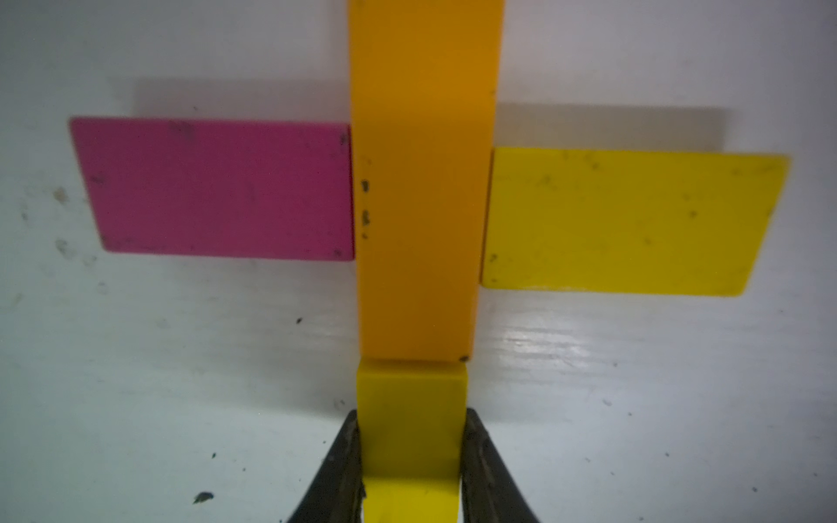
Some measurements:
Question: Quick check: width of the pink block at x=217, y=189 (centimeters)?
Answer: About 3 cm across.

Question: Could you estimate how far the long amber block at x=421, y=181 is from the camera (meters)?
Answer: 0.06 m or so.

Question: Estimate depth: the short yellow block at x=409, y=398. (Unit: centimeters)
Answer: 8 cm or so.

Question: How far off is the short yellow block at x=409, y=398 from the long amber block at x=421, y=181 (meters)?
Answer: About 0.05 m, straight-line.

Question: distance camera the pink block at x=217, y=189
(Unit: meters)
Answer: Around 0.07 m.

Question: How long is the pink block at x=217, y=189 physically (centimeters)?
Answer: I'd say 6 cm.

